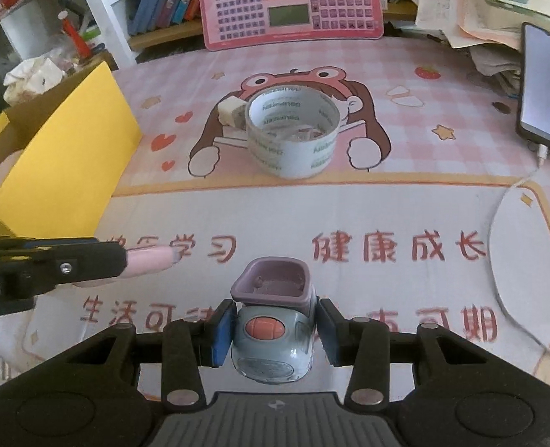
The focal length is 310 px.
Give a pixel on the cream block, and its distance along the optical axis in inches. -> column 229, row 112, 13 in
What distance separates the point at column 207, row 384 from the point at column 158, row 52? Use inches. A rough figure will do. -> 26 in
